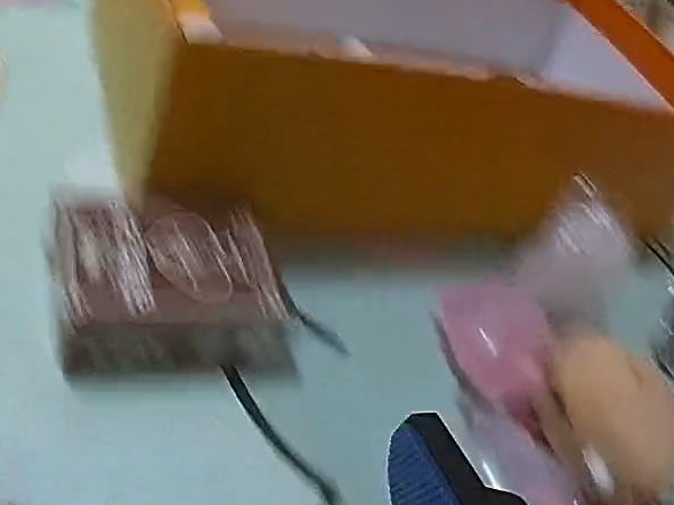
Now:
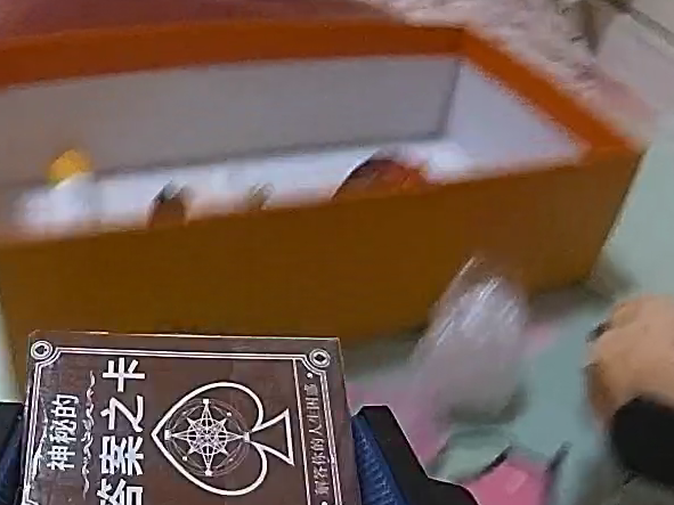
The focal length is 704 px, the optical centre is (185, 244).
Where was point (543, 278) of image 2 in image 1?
hidden
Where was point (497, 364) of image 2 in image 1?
[594, 280]
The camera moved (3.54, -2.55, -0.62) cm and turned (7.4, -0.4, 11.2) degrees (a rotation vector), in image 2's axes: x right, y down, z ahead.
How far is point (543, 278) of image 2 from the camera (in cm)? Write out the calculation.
In image 1: hidden, so can't triangulate
Depth ~ 25.0 cm
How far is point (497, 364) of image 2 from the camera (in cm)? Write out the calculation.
In image 1: (594, 280)
Lens distortion: too large to triangulate
Depth ~ 19.3 cm
